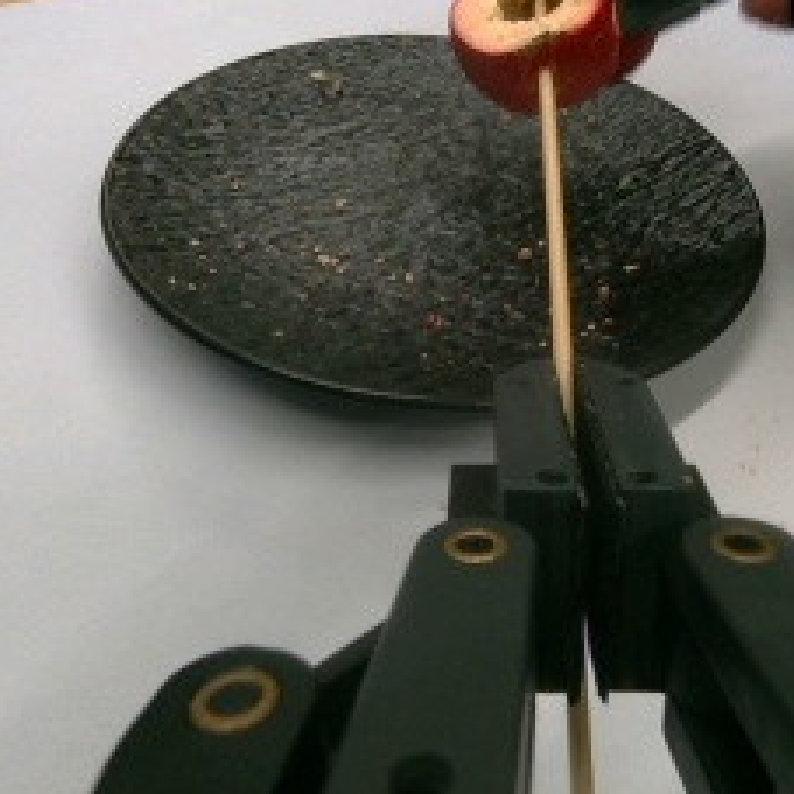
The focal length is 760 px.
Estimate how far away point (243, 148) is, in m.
0.26
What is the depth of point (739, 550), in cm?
7.1
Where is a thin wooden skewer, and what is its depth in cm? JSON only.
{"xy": [564, 397], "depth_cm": 10.1}
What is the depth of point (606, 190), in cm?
27.2
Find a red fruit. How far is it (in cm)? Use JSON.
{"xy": [508, 40], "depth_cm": 16.5}
